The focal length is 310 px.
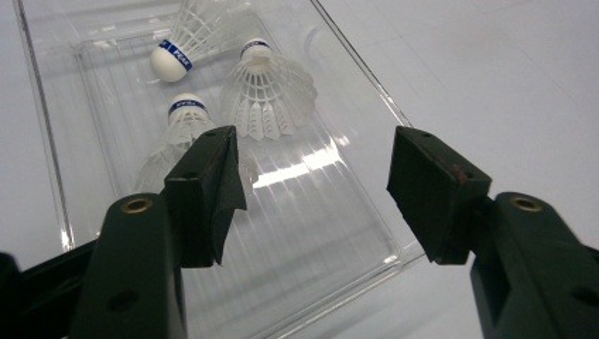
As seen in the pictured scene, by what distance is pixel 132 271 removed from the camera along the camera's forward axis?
5.7 cm

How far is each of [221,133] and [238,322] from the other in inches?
6.42

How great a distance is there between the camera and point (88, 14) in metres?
0.34

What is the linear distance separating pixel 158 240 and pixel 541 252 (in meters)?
0.08

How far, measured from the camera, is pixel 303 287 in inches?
9.95

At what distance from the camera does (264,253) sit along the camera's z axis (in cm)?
25.4

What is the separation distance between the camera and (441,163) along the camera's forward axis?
0.09m

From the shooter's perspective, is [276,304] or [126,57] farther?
[126,57]

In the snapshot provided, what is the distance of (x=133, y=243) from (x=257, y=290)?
18.7 cm

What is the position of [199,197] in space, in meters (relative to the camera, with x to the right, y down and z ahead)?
(-0.026, 0.007, 0.079)

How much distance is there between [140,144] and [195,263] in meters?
0.24

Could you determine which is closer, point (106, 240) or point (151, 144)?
point (106, 240)

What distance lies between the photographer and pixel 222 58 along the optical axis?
0.36m

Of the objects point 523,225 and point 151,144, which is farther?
point 151,144

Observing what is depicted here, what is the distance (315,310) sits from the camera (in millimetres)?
245

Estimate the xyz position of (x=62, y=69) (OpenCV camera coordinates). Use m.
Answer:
(-0.235, -0.099, 0.301)

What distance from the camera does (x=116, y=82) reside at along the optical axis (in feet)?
1.02
